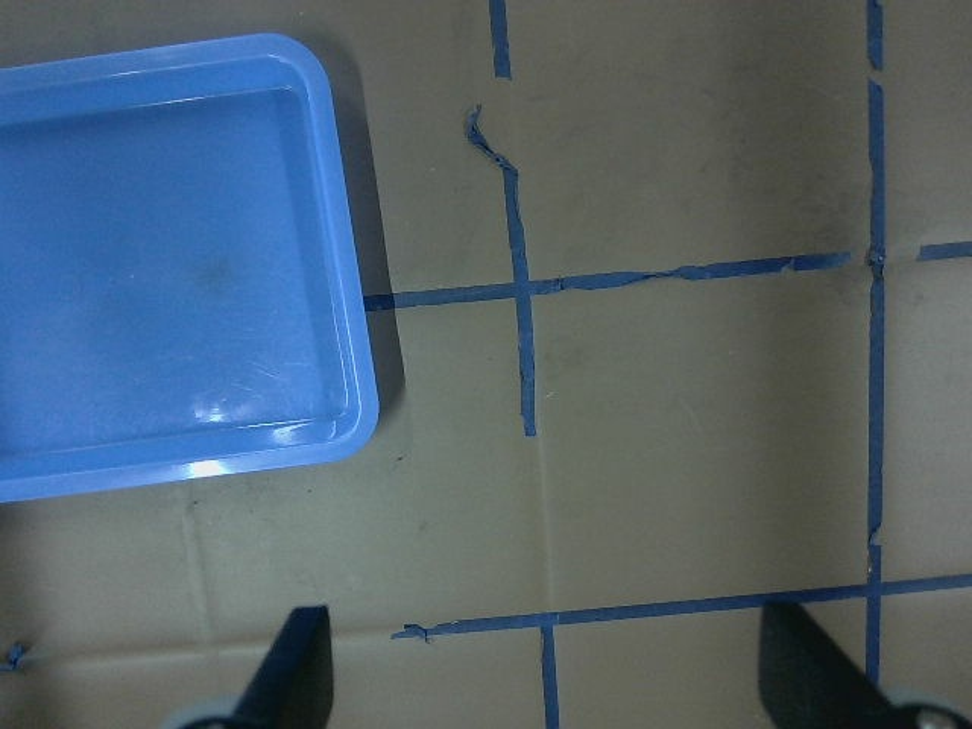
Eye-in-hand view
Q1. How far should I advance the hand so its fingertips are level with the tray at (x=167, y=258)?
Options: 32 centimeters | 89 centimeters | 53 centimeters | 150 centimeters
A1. 32 centimeters

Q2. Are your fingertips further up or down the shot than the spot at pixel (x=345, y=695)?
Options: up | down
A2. up

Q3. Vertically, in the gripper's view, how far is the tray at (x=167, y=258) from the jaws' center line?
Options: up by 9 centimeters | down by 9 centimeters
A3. up by 9 centimeters

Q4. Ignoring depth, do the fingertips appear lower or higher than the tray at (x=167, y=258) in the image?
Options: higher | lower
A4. lower

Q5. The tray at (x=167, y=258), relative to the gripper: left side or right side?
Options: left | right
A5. left

